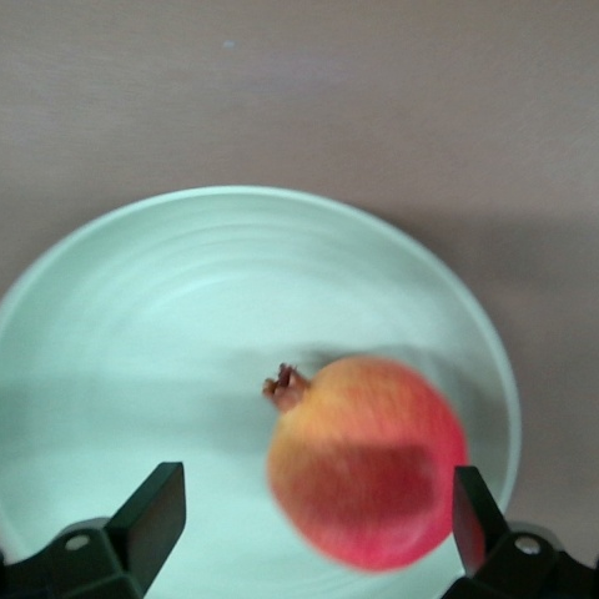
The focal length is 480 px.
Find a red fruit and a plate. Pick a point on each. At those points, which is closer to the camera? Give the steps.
Red fruit: at (365, 479), depth ≈ 16.7 cm
Plate: at (114, 325), depth ≈ 20.4 cm
Compare the depths: 16.7 < 20.4
Answer: red fruit
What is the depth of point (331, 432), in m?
0.172
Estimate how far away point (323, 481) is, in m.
0.169
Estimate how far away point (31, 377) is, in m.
0.199
